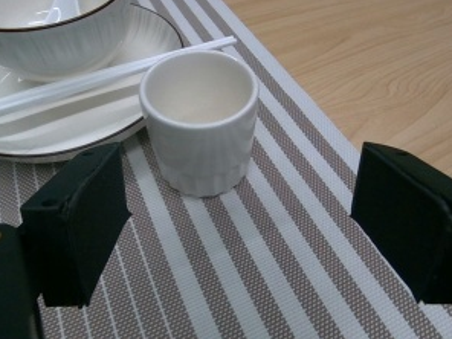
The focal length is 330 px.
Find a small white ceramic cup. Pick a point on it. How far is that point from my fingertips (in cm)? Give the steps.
Where the fingertips would meet: pixel (234, 162), depth: about 10.8 cm
Small white ceramic cup: pixel (199, 89), depth: about 21.1 cm
Ahead = object depth - fingertip depth = 21.1 - 10.8 = 10.3 cm
Right of the fingertips: about -1.8 cm
Down from the fingertips: about -5.1 cm
Total distance = sqrt(ahead^2 + right^2 + down^2) = sqrt(10.3^2 + (-1.8)^2 + (-5.1)^2) = 11.6 cm
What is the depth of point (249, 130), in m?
0.180
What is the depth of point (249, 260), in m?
0.192
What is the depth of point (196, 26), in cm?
33.3
